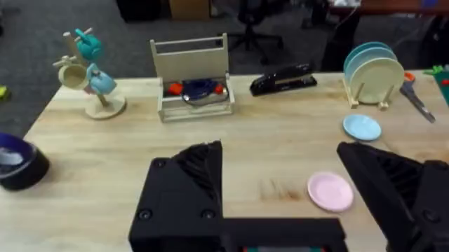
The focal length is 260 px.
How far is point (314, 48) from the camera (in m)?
2.49
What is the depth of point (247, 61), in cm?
238.1
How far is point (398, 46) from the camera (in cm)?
243.0
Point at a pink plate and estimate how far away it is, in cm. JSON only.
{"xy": [330, 191], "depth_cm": 47.6}
